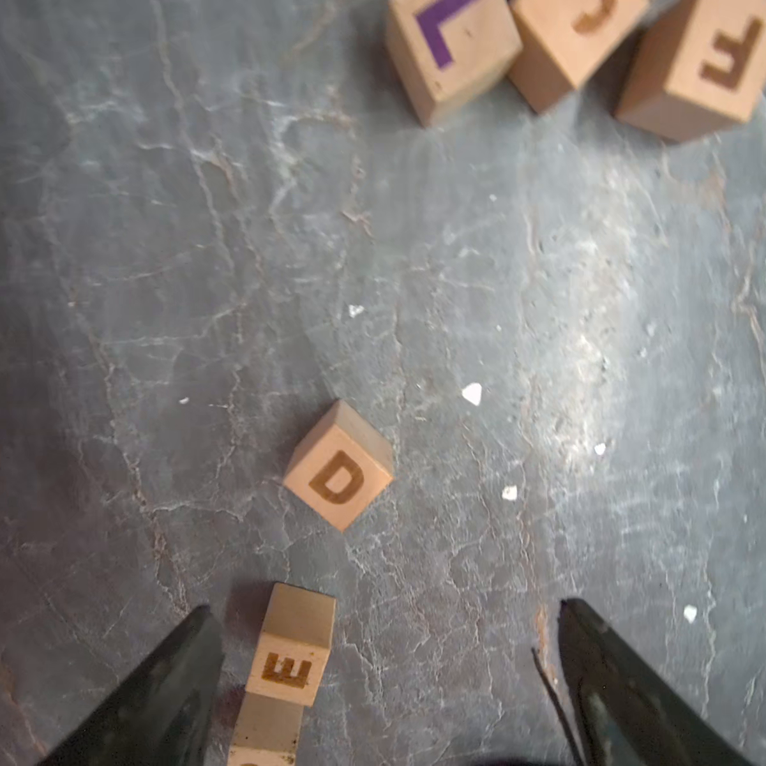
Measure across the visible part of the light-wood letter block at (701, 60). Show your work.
Physical size: about 3.9 cm
Edges: (644, 39), (764, 85)
Size in pixels = sqrt((764 - 644)^2 + (85 - 39)^2) = 129 px
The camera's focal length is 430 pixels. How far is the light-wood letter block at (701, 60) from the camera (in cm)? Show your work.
Depth = focal length * physical size / size in pixels = 430 * 3.9 / 129 = 13.0 cm
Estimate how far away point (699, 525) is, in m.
0.204
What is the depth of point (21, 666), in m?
0.210
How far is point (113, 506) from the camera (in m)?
0.191
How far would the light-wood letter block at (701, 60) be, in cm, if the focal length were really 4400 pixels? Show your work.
Depth = focal length * physical size / size in pixels = 4400 * 3.9 / 129 = 133.0 cm
